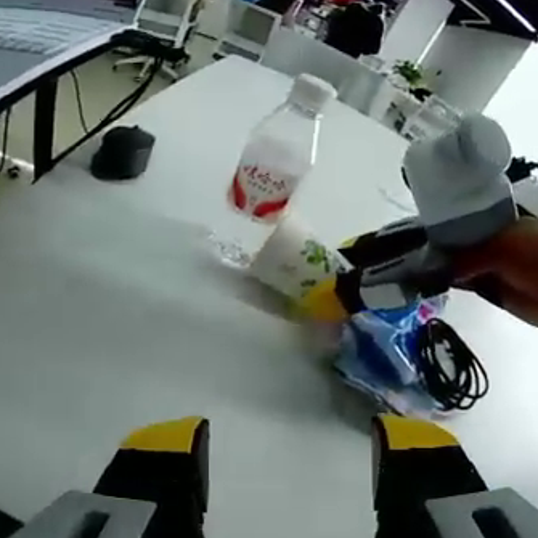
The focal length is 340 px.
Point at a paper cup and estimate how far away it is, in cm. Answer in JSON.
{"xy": [293, 262], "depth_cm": 27.2}
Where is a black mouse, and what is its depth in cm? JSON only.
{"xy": [122, 158], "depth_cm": 29.9}
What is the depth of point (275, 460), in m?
0.20
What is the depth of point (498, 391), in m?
0.36
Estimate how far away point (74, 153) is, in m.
0.31
